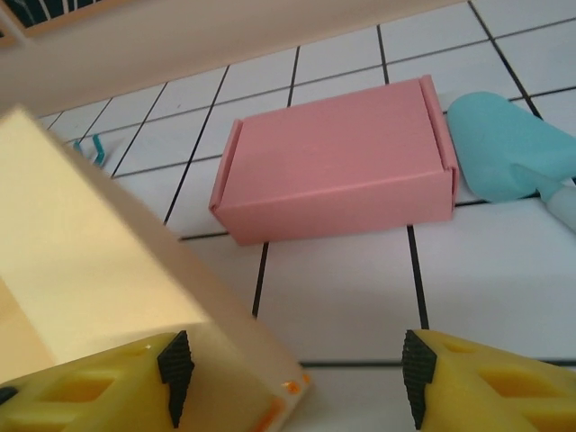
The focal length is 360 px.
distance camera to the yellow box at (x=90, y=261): 4.6 in
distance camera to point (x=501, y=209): 8.5 in
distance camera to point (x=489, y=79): 11.8 in
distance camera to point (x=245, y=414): 3.6 in
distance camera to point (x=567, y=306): 6.8 in
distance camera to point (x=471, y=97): 9.9 in
